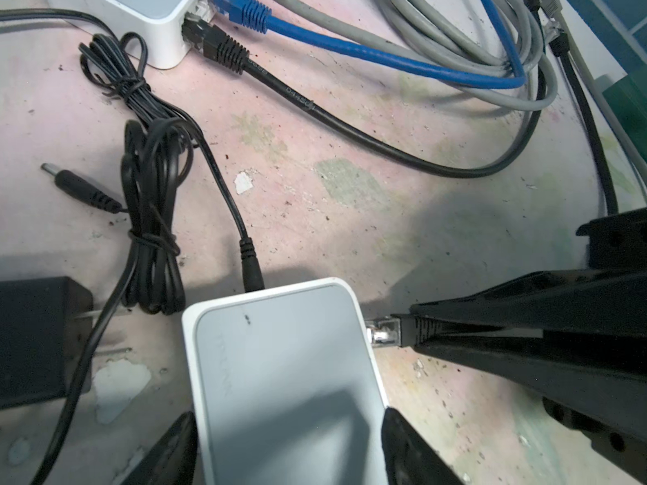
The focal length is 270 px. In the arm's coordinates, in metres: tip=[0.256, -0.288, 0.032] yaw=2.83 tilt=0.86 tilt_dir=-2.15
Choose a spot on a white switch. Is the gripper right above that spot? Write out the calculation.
White switch: at (279, 368)
Where the gripper would land: (285, 422)
Offset right in the picture ≈ -0.003 m
Offset up in the picture ≈ 0.017 m
Picture right, in the arm's axes = (cos(yaw), sin(yaw)) = (cos(2.83), sin(2.83)) = (-0.952, 0.307)
Picture up, in the arm's axes = (-sin(yaw), cos(yaw)) = (-0.307, -0.952)
Move = offset right * picture right + offset up * picture up = -0.003 * (-0.952, 0.307) + 0.017 * (-0.307, -0.952) = (-0.002, -0.017) m
Goal = tip + move = (0.256, -0.288) + (-0.002, -0.017) = (0.254, -0.305) m
Length of the move = sqrt((-0.002)^2 + (-0.017)^2) = 0.017 m
Lined up (within 0.02 m)? 0.017 < 0.02, so yes
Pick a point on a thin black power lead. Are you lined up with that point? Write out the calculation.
Thin black power lead: at (252, 271)
Where the gripper would land: (285, 422)
Offset right in the picture ≈ -0.012 m
Offset up in the picture ≈ 0.053 m
Picture right, in the arm's axes = (cos(yaw), sin(yaw)) = (cos(2.83), sin(2.83)) = (-0.952, 0.307)
Picture up, in the arm's axes = (-sin(yaw), cos(yaw)) = (-0.307, -0.952)
Move = offset right * picture right + offset up * picture up = -0.012 * (-0.952, 0.307) + 0.053 * (-0.307, -0.952) = (-0.005, -0.054) m
Goal = tip + move = (0.256, -0.288) + (-0.005, -0.054) = (0.251, -0.342) m
Length of the move = sqrt((-0.005)^2 + (-0.054)^2) = 0.054 m
Lined up (within 0.02 m)? 0.054 >= 0.02, so no
